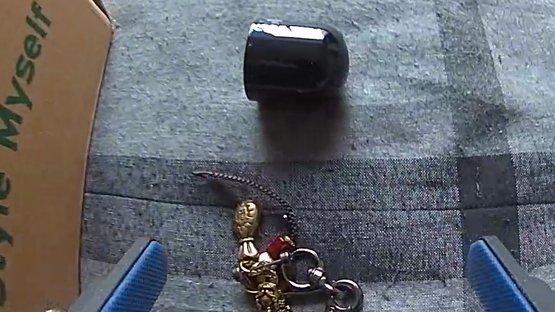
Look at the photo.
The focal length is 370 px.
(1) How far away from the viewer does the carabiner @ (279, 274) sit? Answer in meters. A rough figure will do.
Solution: About 0.14 meters.
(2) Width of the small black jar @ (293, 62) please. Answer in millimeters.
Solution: About 29 millimeters.
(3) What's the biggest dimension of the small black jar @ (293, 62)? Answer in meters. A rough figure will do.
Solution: About 0.04 meters.
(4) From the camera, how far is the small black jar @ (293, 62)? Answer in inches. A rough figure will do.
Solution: About 6 inches.
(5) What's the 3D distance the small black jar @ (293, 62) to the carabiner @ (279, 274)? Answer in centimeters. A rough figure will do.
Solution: About 9 centimeters.
